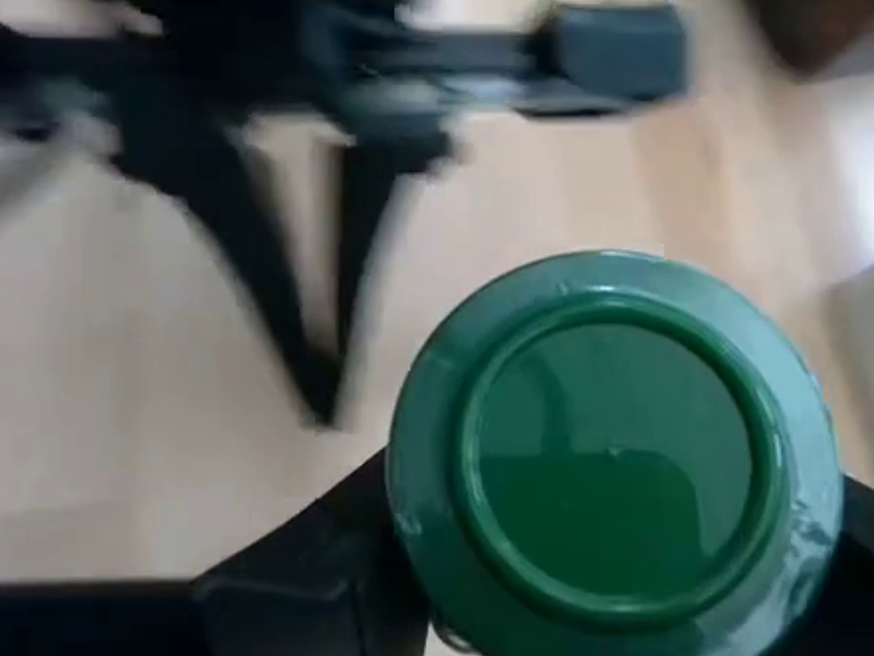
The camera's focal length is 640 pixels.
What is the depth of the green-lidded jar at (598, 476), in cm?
6.6
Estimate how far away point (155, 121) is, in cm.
12.3
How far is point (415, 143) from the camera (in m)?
0.138
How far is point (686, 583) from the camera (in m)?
0.062
